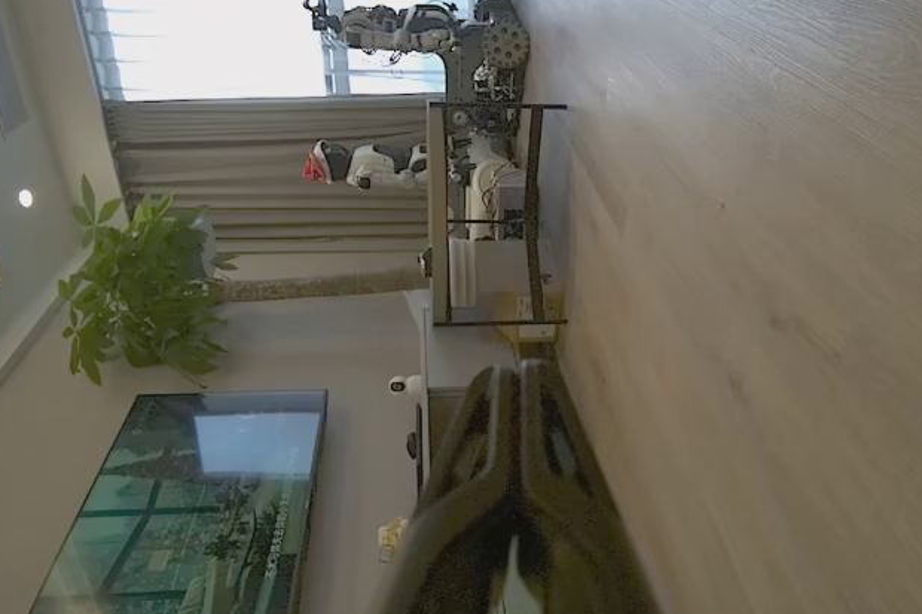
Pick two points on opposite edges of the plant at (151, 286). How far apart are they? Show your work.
Actual span: about 73.6 cm
Edge pixels: (68, 278), (216, 293)
Span in pixels = sqrt((216 - 68)^2 + (293 - 278)^2) = 149 px
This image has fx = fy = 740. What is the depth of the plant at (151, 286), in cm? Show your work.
Distance = focal length * actual span / span in pixels = 740 * 73.6 / 149 = 365.5 cm
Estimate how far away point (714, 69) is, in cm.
123.7
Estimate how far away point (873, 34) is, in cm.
79.1
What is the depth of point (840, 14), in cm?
85.4
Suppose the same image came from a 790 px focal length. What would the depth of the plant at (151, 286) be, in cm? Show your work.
Distance = focal length * actual span / span in pixels = 790 * 73.6 / 149 = 390.2 cm
